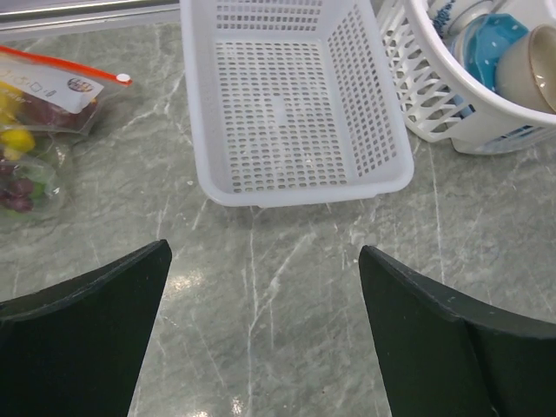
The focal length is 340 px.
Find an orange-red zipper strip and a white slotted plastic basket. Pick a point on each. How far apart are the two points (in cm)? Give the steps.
Orange-red zipper strip: at (50, 61), depth: about 43.0 cm
White slotted plastic basket: at (298, 121), depth: about 53.4 cm
Difference across the image: about 32.7 cm
Depth difference = 53.4 - 43.0 = 10.4 cm
Total distance = sqrt(difference across the image^2 + depth difference^2) = sqrt(32.7^2 + 10.4^2) = 34.3 cm
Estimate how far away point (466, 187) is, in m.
0.558
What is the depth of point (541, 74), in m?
0.489
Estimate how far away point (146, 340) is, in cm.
12.7
